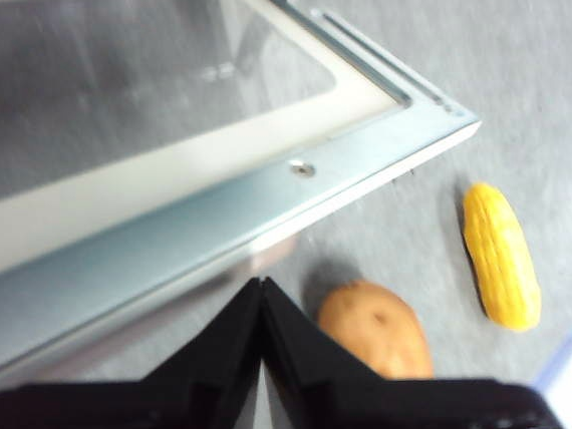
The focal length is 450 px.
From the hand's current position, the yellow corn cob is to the right.
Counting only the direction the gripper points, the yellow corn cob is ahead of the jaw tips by 231 millimeters.
